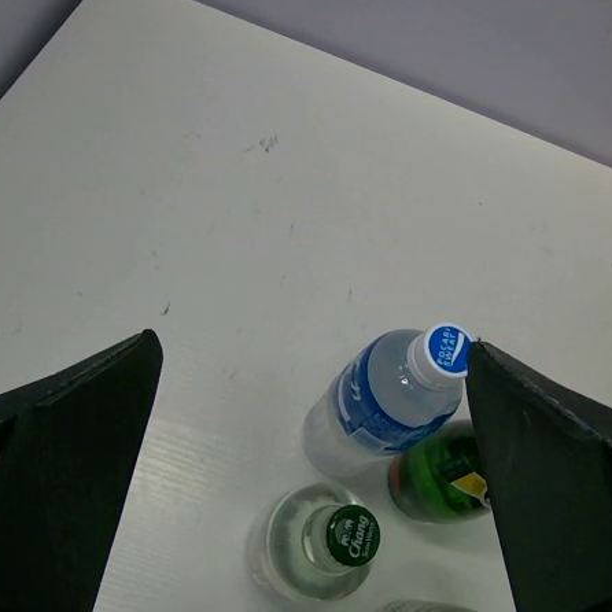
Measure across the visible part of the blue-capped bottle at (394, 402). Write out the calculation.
True size ≈ 6.0 cm
Edge pixels: (352, 360), (427, 435)
Apparent size = √((427 − 352)² + (435 − 360)²) = 106 px
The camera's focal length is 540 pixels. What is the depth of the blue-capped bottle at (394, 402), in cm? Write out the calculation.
Depth = focal length × true size / apparent size = 540 × 6.0 / 106 = 30.6 cm
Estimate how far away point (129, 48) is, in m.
0.57
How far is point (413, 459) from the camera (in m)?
0.39
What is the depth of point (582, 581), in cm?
8.0
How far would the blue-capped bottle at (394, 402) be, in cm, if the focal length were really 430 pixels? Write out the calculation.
Depth = focal length × true size / apparent size = 430 × 6.0 / 106 = 24.3 cm
